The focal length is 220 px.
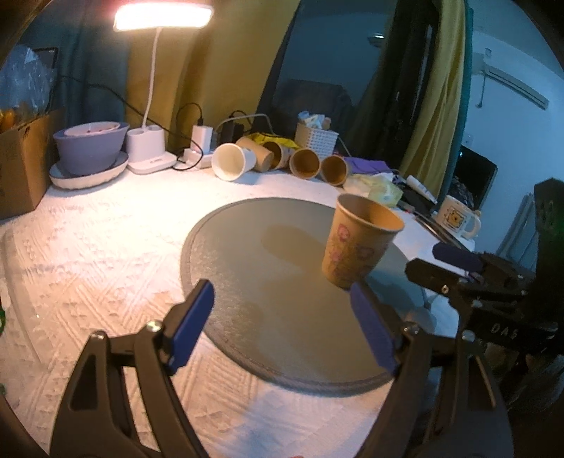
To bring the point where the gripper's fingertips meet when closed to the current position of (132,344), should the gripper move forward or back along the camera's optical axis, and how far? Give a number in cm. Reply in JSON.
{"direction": "back", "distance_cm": 6.9}

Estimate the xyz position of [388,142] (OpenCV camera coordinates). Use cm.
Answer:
(61.1, -48.8, 105.3)

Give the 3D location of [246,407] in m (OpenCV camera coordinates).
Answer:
(-0.022, 0.117, 0.104)

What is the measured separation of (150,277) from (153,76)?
1.169ft

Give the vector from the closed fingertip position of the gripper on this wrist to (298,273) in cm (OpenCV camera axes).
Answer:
(1.8, 1.3, 9.4)

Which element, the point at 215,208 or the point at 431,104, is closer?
the point at 215,208

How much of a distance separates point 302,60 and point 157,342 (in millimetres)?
788

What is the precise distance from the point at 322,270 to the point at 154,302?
176mm

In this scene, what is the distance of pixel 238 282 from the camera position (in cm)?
19.7

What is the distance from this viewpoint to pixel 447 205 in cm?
45.2

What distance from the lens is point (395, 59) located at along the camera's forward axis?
0.826 metres

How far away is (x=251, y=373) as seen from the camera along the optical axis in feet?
0.416

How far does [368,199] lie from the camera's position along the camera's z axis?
0.745ft

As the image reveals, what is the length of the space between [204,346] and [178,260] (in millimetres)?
97

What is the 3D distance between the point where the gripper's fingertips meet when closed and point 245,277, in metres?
0.082

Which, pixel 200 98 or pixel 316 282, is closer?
pixel 316 282

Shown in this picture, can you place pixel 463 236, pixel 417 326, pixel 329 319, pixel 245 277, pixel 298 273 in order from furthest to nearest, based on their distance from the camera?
pixel 463 236, pixel 298 273, pixel 245 277, pixel 329 319, pixel 417 326

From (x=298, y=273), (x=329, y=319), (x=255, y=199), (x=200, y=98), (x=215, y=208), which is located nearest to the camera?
(x=329, y=319)

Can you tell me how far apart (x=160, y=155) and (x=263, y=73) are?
321mm

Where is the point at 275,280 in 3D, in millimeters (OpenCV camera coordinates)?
(-5, 52, 209)

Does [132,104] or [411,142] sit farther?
[411,142]

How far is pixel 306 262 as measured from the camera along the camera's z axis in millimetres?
244

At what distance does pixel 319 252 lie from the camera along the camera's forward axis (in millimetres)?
266

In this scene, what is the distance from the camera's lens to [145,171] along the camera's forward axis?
0.342 meters

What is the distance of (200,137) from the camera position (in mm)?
414

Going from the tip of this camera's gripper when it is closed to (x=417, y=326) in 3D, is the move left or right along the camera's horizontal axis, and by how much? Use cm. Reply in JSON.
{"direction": "right", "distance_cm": 5.6}

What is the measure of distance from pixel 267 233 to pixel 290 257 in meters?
0.049
